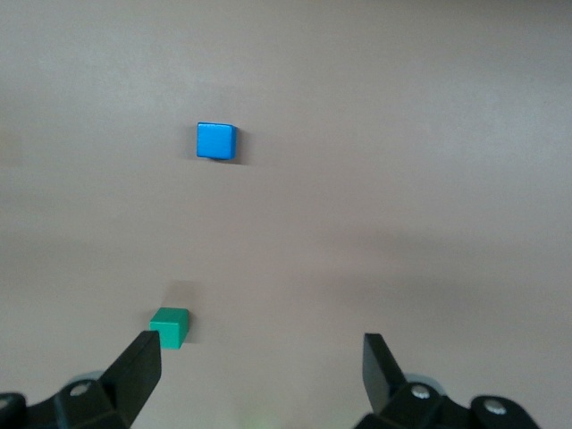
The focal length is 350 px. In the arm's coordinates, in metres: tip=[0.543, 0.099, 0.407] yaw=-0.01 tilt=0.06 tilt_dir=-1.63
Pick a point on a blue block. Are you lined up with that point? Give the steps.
Blue block: at (215, 138)
Going straight down, the gripper lands at: (279, 208)
Gap right in the picture: about -0.089 m
Gap up in the picture: about 0.112 m
Picture right, in the arm's axes = (cos(yaw), sin(yaw)) = (cos(-0.01), sin(-0.01)) = (1.000, -0.010)
Picture up, in the arm's axes = (-sin(yaw), cos(yaw)) = (0.010, 1.000)
Move = gap right * picture right + gap up * picture up = -0.089 * (1.000, -0.010) + 0.112 * (0.010, 1.000) = (-0.088, 0.113) m
Goal = tip + move = (0.543, 0.099) + (-0.088, 0.113) = (0.455, 0.212) m
Distance to move = sqrt((-0.088)^2 + 0.113^2) = 0.143 m
Lined up (within 0.02 m)? 0.143 >= 0.02, so no
